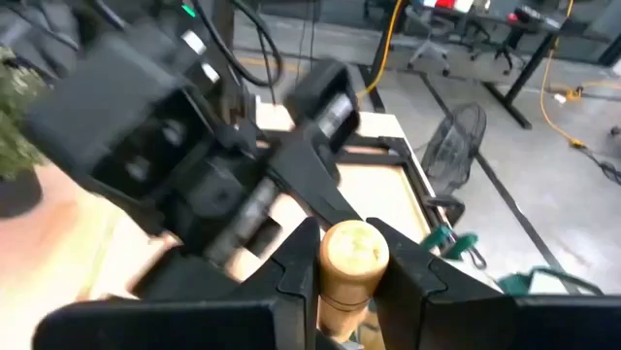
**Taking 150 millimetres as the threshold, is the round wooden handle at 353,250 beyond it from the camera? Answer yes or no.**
No

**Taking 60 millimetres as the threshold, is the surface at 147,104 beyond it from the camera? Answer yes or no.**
Yes

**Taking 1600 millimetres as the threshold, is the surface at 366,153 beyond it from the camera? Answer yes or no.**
No

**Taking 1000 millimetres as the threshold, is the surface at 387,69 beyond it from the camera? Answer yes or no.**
Yes

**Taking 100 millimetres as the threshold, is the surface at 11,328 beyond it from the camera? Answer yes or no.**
Yes

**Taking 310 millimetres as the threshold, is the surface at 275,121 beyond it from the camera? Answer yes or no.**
Yes

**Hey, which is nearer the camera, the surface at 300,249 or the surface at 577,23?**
The surface at 300,249

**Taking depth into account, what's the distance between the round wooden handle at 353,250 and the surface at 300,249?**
14 millimetres

